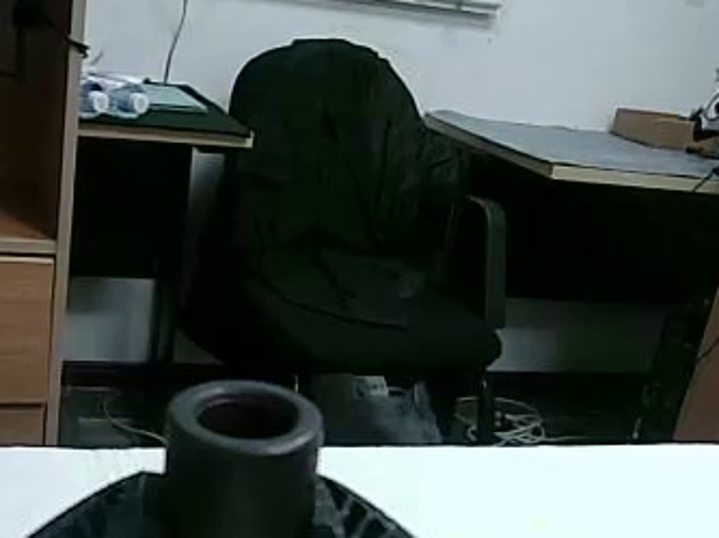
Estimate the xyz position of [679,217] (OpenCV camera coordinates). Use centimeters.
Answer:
(71.1, -11.1, 228.7)

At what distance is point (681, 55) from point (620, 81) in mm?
157

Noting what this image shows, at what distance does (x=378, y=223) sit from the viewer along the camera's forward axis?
1852mm

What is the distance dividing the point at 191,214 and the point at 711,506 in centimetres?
149.5

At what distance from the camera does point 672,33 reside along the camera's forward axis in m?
2.40

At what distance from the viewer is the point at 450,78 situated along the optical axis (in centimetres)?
226.3

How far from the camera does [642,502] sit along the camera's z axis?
18.29 inches

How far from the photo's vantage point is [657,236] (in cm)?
228.7

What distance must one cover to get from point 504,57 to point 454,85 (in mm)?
130

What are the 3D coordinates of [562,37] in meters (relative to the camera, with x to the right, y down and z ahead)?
(0.455, -0.519, 2.329)

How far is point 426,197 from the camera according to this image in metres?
1.90

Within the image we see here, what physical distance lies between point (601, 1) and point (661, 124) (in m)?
0.31

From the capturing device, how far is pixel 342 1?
2154 mm

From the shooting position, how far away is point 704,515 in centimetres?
46.4

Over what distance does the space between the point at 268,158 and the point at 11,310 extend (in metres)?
0.70

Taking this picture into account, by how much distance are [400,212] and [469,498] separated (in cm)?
144.7

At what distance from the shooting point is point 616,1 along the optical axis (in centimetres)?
234.8

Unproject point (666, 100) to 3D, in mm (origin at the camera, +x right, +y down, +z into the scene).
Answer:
(717, -391, 2434)
